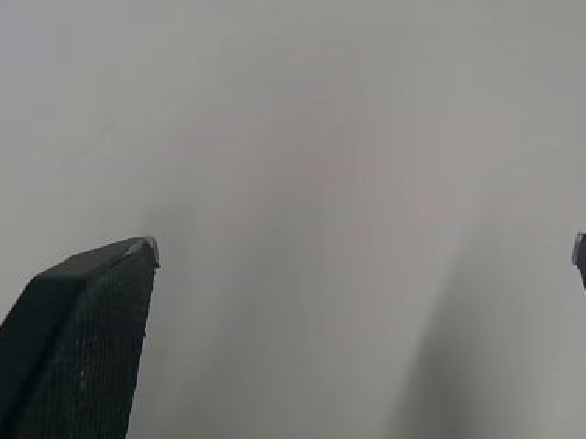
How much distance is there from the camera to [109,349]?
0.265 feet

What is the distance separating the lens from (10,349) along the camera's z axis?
0.216 ft

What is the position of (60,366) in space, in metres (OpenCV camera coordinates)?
(-0.025, 0.016, 0.067)

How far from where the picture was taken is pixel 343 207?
146 millimetres

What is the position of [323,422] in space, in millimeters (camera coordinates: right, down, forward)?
(6, 39, 120)

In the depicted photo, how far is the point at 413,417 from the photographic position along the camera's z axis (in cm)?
12.6

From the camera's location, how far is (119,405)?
0.276 ft

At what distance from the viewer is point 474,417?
127 millimetres

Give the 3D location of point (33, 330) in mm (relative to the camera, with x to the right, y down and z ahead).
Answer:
(-28, 12, 68)

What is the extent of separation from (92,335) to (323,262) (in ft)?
0.23

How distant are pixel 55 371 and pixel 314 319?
7.1cm

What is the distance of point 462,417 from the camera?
0.418ft

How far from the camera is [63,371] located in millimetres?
67

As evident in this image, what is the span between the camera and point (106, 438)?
0.08m

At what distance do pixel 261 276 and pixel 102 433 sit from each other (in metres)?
0.06

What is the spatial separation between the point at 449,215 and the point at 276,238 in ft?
0.14
